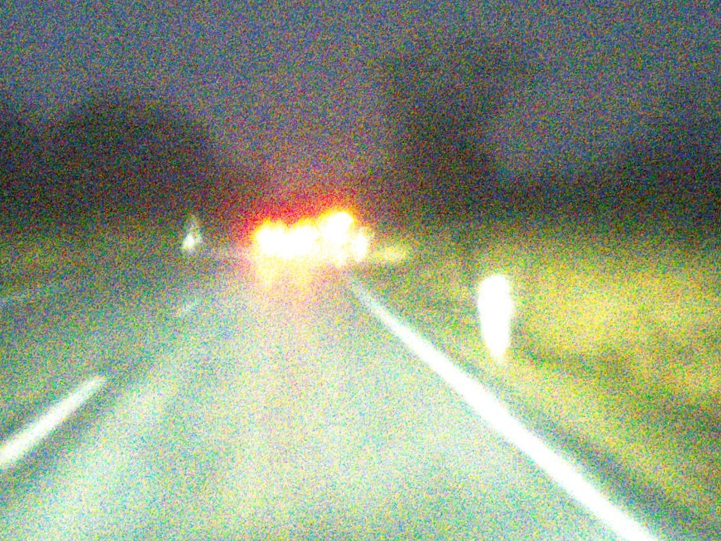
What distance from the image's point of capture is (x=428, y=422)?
8899 millimetres

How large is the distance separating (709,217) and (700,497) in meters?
14.5

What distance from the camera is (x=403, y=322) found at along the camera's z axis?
1814 cm

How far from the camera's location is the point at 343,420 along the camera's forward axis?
890 cm

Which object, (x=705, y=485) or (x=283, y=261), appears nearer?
(x=705, y=485)

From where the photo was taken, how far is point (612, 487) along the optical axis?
6689 mm

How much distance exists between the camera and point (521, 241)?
32.3m

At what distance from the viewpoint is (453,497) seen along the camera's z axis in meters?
6.47

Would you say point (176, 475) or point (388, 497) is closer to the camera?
point (388, 497)

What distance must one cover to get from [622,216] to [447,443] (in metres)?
18.6

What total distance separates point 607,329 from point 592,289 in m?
3.42

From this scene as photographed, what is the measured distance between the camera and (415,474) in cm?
691

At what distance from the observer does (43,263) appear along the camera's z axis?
37298 mm

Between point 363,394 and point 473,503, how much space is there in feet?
13.1

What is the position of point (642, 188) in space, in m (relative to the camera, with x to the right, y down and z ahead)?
(6.87, -1.91, 27.18)

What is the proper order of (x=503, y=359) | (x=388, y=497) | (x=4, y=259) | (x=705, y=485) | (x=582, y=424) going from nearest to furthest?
(x=388, y=497)
(x=705, y=485)
(x=582, y=424)
(x=503, y=359)
(x=4, y=259)

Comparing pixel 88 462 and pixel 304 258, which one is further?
pixel 304 258

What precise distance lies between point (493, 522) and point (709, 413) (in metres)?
5.16

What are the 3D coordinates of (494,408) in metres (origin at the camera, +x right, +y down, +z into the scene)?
(1.17, 1.15, 9.73)

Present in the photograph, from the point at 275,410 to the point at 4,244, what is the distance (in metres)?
32.1

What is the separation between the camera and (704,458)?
7.53m

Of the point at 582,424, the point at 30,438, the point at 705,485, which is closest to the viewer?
the point at 705,485

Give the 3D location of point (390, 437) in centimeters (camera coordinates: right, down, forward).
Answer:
(22, 117, 812)
